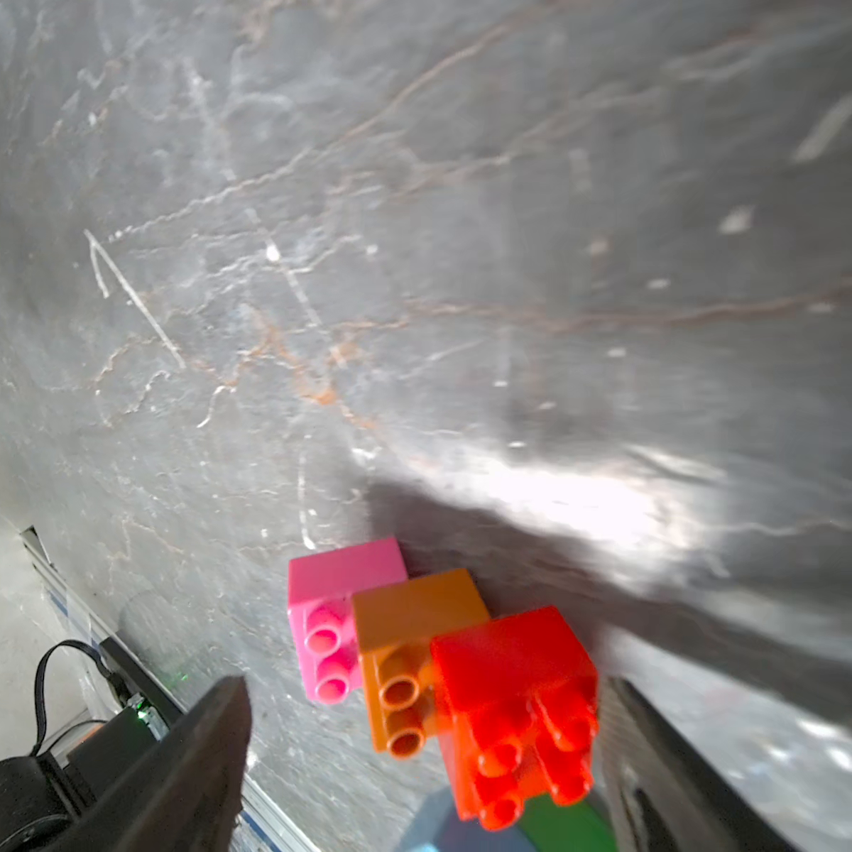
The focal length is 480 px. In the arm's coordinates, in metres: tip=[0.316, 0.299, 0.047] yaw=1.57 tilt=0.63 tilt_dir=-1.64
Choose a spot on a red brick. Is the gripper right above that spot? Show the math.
Red brick: pixel (512, 664)
Spot straight below the gripper: (455, 670)
Error right in the image ≈ 0.010 m
Error up in the image ≈ 0.001 m
Image right, in the arm's axes = (cos(yaw), sin(yaw)) = (cos(1.57), sin(1.57)) = (0.001, 1.000)
Image up, in the arm's axes = (-sin(yaw), cos(yaw)) = (-1.000, 0.001)
Move = error right × image right + error up × image up = 0.010 × (0.001, 1.000) + 0.001 × (-1.000, 0.001) = (-0.001, 0.010) m
New position = tip + move = (0.316, 0.299) + (-0.001, 0.010) = (0.315, 0.309) m
Distance to move = √((-0.001)² + 0.010²) = 0.010 m
Lined up (within 0.02 m)? 0.010 < 0.02, so yes
